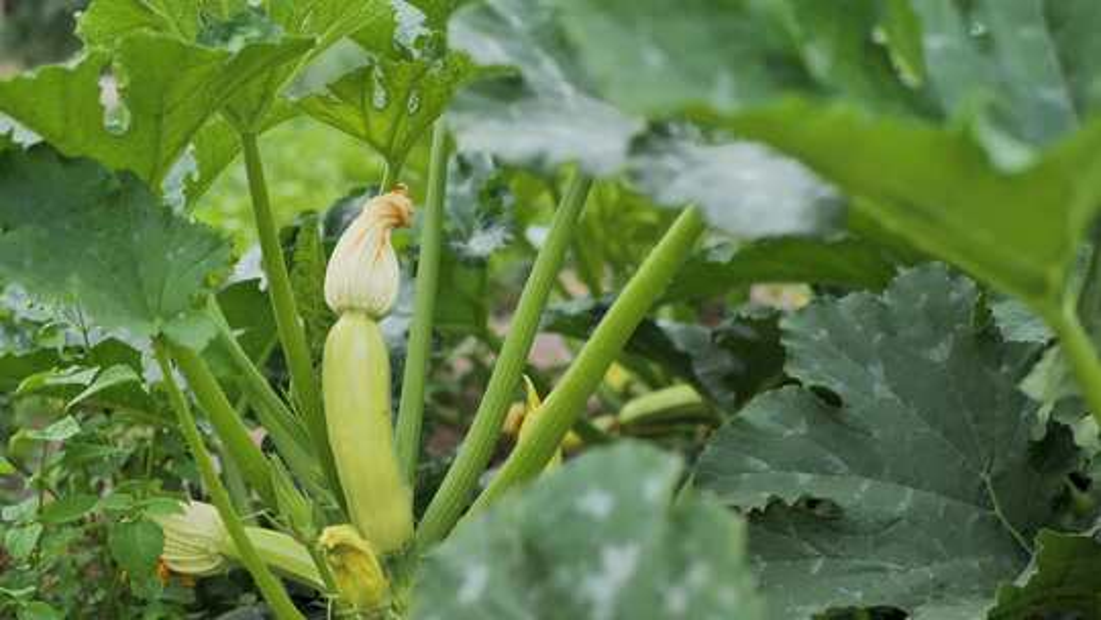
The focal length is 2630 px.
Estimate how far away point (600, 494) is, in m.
1.310
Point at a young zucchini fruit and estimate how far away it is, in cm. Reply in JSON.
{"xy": [368, 374], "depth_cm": 170.8}
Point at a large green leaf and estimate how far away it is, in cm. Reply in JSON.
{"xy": [785, 266], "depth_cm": 205.9}
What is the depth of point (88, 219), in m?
1.636
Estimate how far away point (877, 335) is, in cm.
183.6
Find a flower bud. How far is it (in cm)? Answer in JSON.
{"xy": [219, 549], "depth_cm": 179.6}
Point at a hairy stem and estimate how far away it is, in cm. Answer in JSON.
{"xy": [502, 374], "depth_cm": 175.9}
